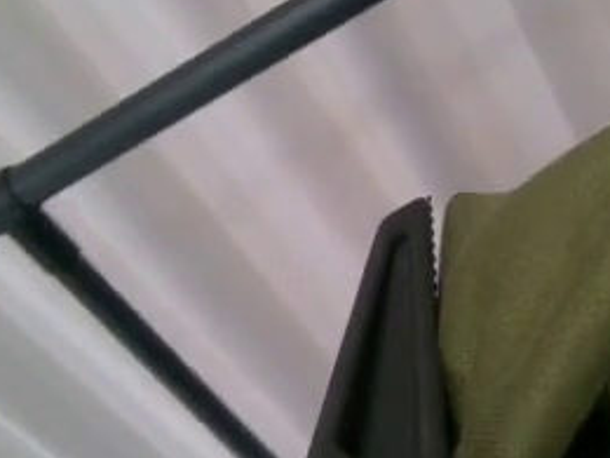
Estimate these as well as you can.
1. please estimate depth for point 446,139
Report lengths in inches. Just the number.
44.1
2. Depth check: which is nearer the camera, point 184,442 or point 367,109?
point 367,109
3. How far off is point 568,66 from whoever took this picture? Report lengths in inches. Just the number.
41.8
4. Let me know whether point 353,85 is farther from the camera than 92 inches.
no
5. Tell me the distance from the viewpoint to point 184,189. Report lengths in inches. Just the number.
45.4
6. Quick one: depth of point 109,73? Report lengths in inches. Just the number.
41.1
